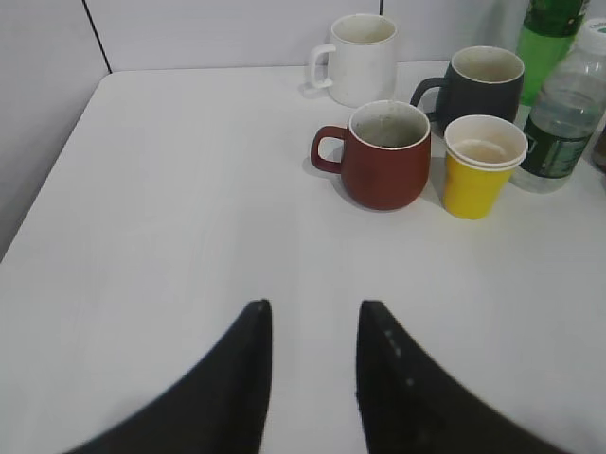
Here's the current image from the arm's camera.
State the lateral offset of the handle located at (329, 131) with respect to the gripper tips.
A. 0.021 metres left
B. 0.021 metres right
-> B. 0.021 metres right
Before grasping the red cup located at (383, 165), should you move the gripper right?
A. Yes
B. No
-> A. Yes
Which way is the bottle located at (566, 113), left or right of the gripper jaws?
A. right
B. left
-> A. right
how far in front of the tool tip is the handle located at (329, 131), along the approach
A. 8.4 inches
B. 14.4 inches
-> B. 14.4 inches
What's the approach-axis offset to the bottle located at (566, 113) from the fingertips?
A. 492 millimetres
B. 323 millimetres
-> B. 323 millimetres
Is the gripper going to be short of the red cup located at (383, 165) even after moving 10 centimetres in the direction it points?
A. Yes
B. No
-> A. Yes
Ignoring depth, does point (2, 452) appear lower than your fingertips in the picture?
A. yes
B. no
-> A. yes
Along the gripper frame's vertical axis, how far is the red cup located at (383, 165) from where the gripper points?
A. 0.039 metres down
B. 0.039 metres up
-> A. 0.039 metres down
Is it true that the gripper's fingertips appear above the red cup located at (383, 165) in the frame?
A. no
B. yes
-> A. no
